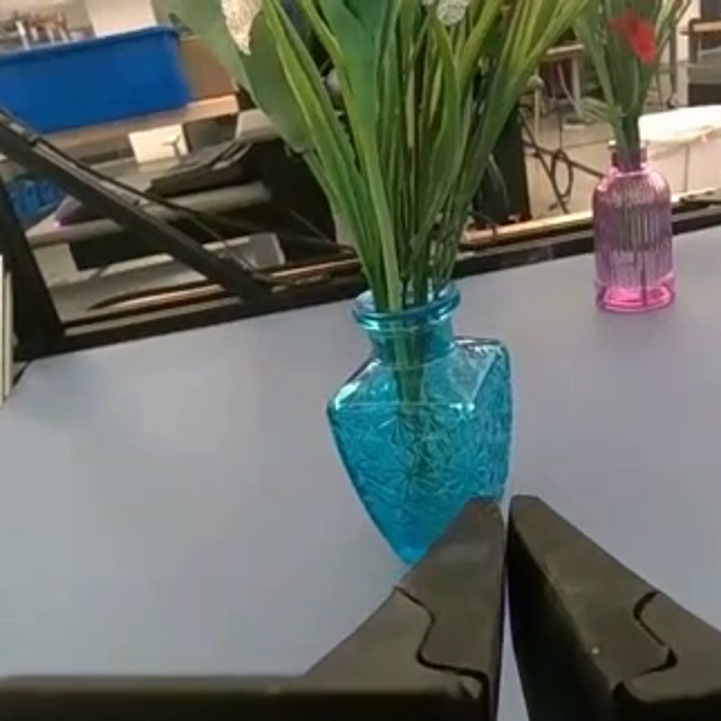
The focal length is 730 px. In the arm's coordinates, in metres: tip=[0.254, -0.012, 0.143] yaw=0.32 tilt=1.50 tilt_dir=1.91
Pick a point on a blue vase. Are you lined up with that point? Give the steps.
Blue vase: pixel (419, 410)
Going straight down, the gripper lands: below the image
Gap right in the image ≈ -0.029 m
Gap up in the image ≈ 0.176 m
Image right, in the arm's axes = (cos(yaw), sin(yaw)) = (cos(0.32), sin(0.32)) = (0.949, 0.315)
Image up, in the arm's axes = (-sin(yaw), cos(yaw)) = (-0.315, 0.949)
Move = gap right × image right + gap up × image up = -0.029 × (0.949, 0.315) + 0.176 × (-0.315, 0.949) = (-0.083, 0.158) m
New position = tip + move = (0.254, -0.012) + (-0.083, 0.158) = (0.171, 0.146) m
Length of the move = √((-0.083)² + 0.158²) = 0.178 m
Lined up (within 0.02 m)? 0.178 ≥ 0.02, so no
